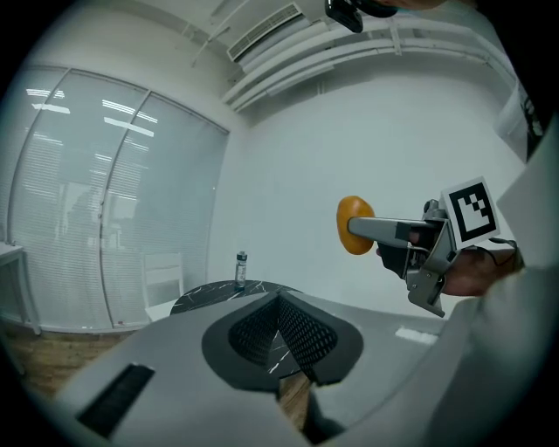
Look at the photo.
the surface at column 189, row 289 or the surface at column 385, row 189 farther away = The surface at column 189, row 289
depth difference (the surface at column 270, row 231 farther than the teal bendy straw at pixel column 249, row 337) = Can't see any teal bendy straw
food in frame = Yes
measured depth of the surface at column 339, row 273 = 82.5 cm
